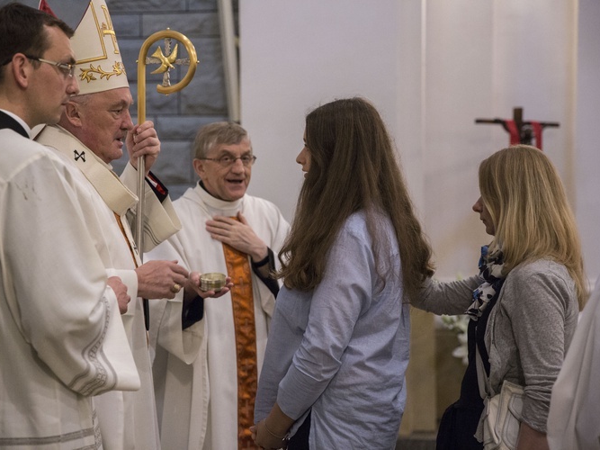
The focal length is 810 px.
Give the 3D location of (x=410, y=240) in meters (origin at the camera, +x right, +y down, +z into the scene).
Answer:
(0.31, 0.04, 2.26)

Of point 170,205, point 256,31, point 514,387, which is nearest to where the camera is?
point 514,387

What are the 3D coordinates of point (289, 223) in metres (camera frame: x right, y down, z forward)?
(-0.05, -0.01, 4.05)

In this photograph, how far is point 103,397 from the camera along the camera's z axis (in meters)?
2.22

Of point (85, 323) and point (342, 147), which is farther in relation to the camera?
point (342, 147)

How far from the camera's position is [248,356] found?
341 centimetres

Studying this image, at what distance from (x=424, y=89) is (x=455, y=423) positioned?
2.78 metres

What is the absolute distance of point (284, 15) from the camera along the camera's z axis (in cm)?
427

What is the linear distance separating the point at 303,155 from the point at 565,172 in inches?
118

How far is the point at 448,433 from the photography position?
2.29m

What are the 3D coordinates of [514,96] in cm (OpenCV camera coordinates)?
(130, -78, 495)

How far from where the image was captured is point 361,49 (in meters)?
4.24

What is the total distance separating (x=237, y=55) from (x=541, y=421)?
10.5 feet

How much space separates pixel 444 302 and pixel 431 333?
80.1 inches

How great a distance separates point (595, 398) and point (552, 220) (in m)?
0.67

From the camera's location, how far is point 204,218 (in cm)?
355

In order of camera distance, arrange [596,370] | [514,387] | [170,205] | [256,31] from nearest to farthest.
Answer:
[596,370]
[514,387]
[170,205]
[256,31]

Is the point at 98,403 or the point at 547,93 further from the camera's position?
the point at 547,93

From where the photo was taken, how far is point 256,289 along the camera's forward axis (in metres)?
3.49

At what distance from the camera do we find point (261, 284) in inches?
137

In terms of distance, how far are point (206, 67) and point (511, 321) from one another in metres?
3.13

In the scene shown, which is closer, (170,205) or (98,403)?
(98,403)

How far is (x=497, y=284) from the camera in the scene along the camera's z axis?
2.23 meters
